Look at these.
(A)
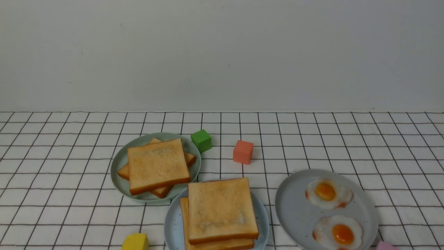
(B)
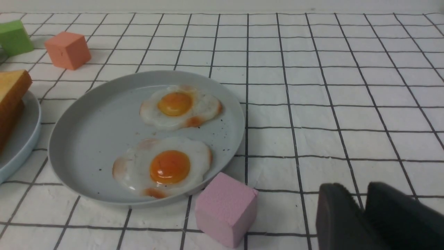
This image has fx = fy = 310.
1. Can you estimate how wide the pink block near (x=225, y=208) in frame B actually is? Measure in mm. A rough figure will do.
47
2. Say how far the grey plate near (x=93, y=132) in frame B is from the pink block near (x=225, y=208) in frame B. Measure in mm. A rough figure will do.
181
